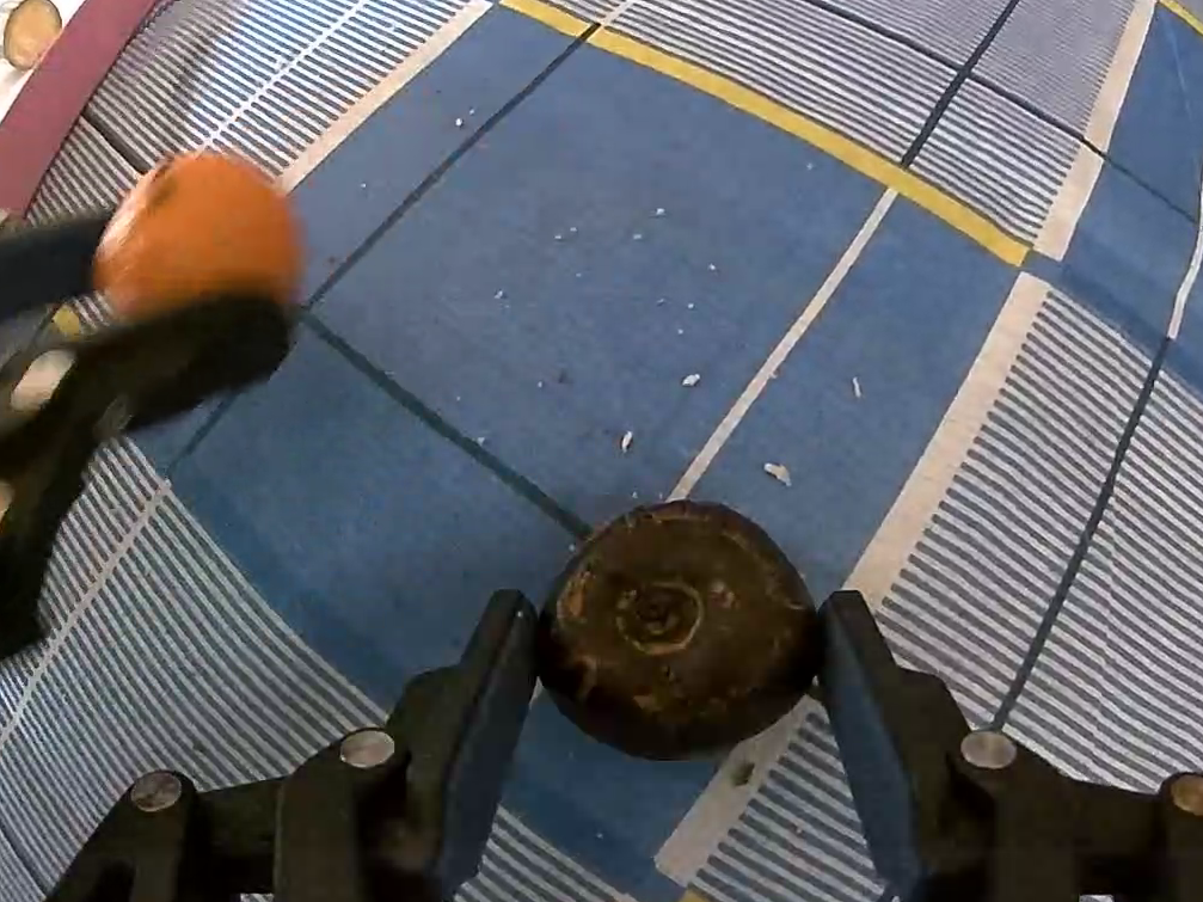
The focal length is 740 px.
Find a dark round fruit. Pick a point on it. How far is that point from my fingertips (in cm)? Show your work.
Where the fingertips would meet: at (680, 613), depth ≈ 12.9 cm
Dark round fruit: at (680, 636), depth ≈ 10.8 cm
Forward = object depth − fingertip depth = 10.8 − 12.9 = -2.1 cm
Right of the fingertips ≈ 0.0 cm
Down from the fingertips ≈ -0.2 cm
Straight-line distance = √(forward² + right² + down²) = √((-2.1)² + 0.0² + (-0.2)²) = 2.1 cm
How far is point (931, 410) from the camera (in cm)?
14.6
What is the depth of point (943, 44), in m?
0.18
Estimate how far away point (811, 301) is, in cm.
15.6
